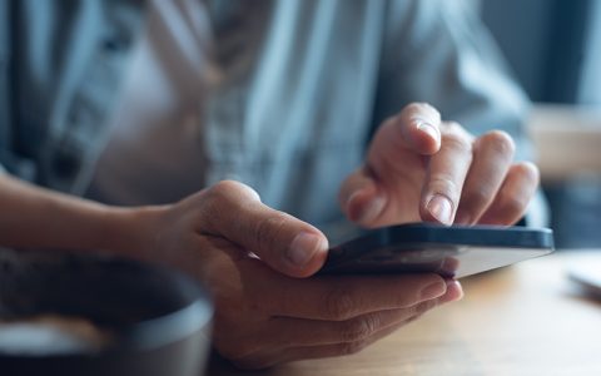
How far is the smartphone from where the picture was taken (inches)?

19.2 inches

